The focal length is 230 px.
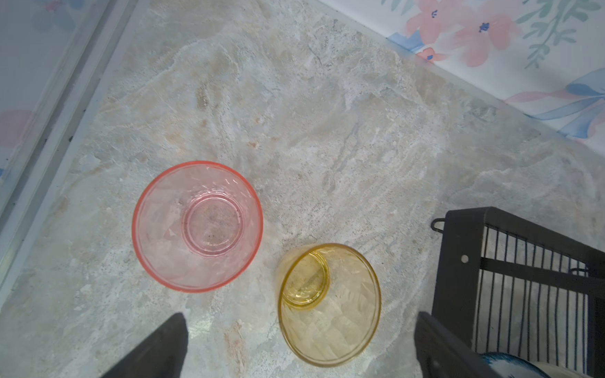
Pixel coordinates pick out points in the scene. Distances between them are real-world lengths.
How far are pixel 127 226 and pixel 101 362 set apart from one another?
0.373 feet

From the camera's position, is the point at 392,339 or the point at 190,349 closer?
the point at 190,349

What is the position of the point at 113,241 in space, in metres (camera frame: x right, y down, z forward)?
(-0.180, 0.047, 0.220)

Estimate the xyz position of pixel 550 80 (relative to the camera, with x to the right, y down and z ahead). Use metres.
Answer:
(0.371, -0.152, 0.350)

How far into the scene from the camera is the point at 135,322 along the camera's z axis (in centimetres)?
21.6

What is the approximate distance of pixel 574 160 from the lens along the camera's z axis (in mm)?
413

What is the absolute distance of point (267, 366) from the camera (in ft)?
0.790

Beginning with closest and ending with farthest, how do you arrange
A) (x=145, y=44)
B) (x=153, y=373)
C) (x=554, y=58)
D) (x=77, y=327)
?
(x=153, y=373) → (x=77, y=327) → (x=145, y=44) → (x=554, y=58)

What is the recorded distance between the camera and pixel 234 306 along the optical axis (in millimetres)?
240

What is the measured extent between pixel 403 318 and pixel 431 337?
24.5cm

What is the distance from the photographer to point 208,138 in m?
0.254

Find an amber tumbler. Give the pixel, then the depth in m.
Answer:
[329,306], 0.266 m

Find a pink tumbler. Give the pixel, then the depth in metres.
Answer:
[197, 226], 0.241 metres

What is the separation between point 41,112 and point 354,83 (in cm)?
35.8

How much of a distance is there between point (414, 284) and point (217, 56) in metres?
0.354

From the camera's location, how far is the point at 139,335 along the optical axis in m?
0.216

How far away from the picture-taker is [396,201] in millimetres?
305

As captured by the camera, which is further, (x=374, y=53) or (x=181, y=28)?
(x=374, y=53)

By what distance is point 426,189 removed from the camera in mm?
320
